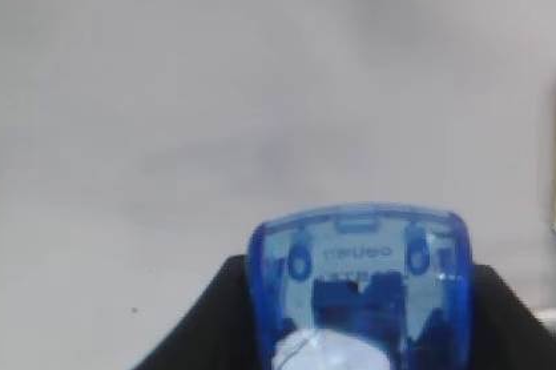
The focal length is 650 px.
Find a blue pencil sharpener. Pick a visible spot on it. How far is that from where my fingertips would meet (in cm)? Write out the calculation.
Where the fingertips would meet: at (360, 308), depth ~ 12.0 cm
Blue pencil sharpener: at (361, 288), depth ~ 10.0 cm
Forward = object depth - fingertip depth = 10.0 - 12.0 = -2.0 cm
Right of the fingertips ~ 0.0 cm
Down from the fingertips ~ -0.9 cm
Total distance = sqrt(forward**2 + right**2 + down**2) = sqrt((-2.0)**2 + 0.0**2 + (-0.9)**2) = 2.2 cm
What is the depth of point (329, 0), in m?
0.142
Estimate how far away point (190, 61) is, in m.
0.145
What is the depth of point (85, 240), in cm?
16.4
